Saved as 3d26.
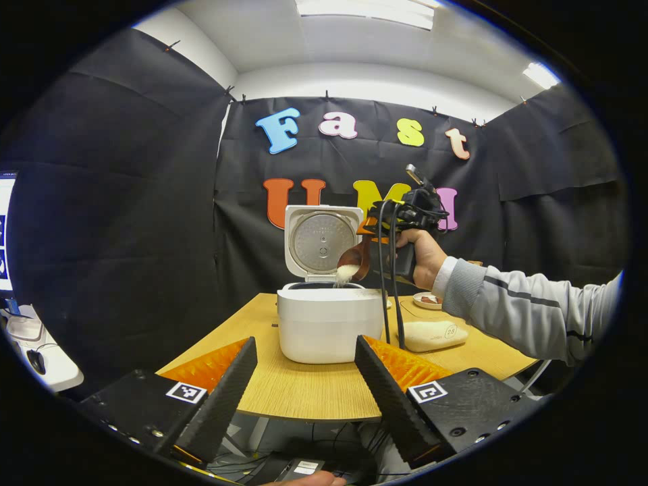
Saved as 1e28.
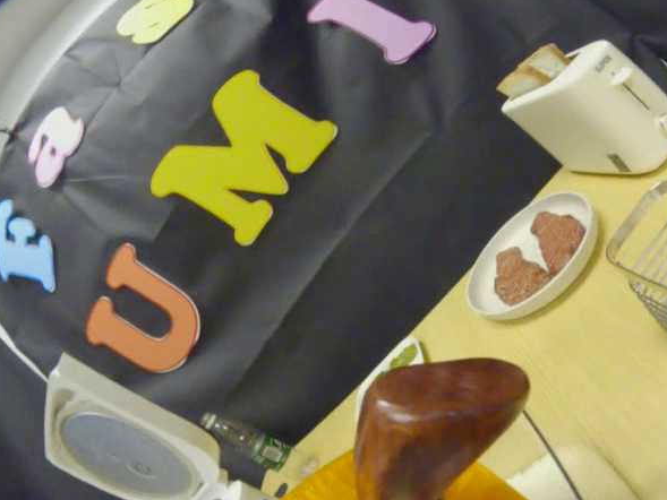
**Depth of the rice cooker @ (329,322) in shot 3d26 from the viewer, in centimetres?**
37.3 cm

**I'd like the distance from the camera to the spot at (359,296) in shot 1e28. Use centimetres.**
81.1 cm

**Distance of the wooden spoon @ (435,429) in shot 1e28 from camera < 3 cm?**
No

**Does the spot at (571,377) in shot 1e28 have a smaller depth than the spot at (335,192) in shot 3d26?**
Yes

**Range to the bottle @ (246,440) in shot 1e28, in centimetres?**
51.4 cm

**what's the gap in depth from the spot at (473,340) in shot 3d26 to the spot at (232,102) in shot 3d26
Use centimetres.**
61.4 cm

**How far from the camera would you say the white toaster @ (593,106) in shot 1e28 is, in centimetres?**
28.1 cm

